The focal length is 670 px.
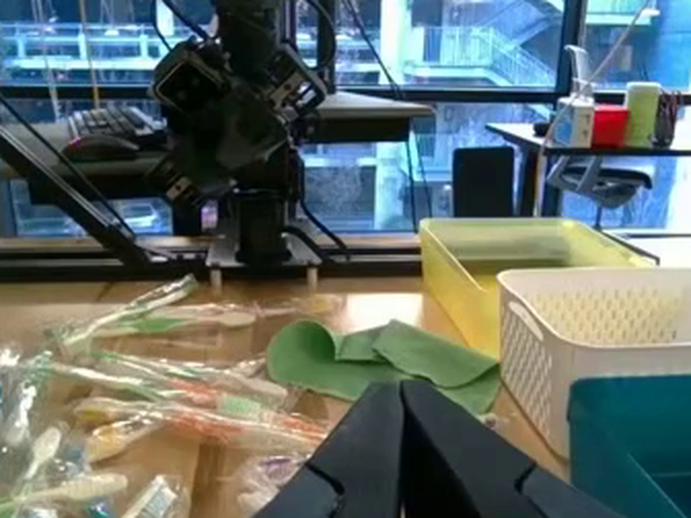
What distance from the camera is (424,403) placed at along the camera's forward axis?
0.093 metres

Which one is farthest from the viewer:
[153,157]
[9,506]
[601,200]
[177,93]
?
[601,200]

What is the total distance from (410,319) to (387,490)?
1.882 ft

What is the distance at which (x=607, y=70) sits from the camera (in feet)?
11.754

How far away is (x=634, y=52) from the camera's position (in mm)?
3567

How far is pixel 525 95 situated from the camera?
11.652 ft

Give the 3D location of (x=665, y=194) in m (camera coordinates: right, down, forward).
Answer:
(1.738, -0.349, 3.636)

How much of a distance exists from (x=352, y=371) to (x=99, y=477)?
231 mm

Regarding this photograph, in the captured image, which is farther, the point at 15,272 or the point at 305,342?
the point at 15,272

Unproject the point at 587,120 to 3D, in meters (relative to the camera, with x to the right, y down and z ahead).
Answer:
(0.846, -0.484, 2.358)

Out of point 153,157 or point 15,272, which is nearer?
point 15,272

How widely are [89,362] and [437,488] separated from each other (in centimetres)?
50.0

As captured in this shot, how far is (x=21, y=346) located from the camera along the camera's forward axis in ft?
1.838

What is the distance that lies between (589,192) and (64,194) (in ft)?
9.917

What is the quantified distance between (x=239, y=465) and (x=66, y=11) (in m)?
3.429

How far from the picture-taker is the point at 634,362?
15.23 inches

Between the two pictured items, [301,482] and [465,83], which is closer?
[301,482]

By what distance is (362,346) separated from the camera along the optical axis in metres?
0.559

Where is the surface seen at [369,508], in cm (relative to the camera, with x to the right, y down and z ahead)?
(0.2, 2.4, 6.4)

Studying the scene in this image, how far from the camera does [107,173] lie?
105.0cm

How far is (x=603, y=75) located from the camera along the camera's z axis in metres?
3.572

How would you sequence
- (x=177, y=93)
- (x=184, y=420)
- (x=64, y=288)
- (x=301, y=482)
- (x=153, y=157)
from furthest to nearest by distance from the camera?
(x=153, y=157) → (x=64, y=288) → (x=177, y=93) → (x=184, y=420) → (x=301, y=482)

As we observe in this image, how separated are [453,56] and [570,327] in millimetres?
3190
